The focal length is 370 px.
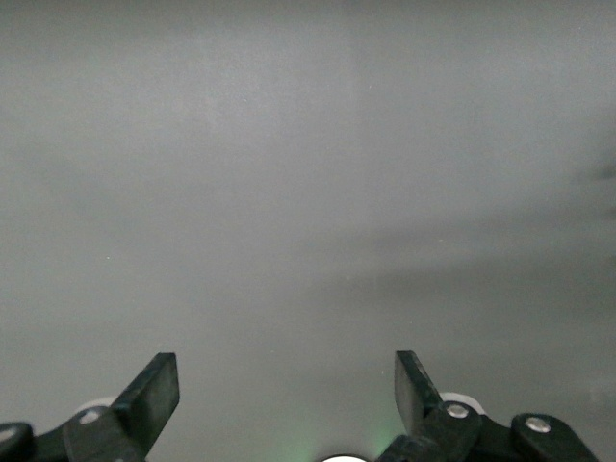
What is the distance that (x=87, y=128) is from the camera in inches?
21.91

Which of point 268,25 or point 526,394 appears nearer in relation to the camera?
point 268,25

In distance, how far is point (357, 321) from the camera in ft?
2.035

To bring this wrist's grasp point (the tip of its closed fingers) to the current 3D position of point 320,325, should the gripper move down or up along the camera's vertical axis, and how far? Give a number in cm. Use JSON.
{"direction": "down", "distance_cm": 8.9}

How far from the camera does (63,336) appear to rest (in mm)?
635

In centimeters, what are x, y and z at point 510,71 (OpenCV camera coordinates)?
(28.6, -23.4, 52.9)

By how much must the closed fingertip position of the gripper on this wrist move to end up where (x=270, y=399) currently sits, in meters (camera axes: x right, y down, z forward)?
(-0.060, 0.229, 0.492)

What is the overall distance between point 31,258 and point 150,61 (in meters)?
0.373

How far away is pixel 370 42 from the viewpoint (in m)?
0.524

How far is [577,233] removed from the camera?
581 millimetres

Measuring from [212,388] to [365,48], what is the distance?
604 millimetres

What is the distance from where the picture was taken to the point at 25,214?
588mm

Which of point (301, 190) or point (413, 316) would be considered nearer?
point (301, 190)

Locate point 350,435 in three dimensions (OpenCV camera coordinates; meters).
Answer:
(0.072, 0.362, 0.671)

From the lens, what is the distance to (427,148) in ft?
1.823

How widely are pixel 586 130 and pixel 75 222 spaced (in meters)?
0.795

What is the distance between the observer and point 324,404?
2.156 ft

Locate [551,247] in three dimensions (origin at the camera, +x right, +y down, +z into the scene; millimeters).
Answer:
(382, 20, 587)

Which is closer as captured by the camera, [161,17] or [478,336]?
[161,17]

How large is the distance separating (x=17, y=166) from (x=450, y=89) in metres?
0.664

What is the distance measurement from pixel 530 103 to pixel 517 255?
230 mm

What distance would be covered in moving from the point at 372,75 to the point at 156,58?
1.022 ft

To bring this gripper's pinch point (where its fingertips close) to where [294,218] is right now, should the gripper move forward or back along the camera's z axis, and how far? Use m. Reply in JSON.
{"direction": "forward", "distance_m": 0.419}

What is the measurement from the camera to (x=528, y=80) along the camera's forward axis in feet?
1.744

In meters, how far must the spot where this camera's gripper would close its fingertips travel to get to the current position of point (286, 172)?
0.433
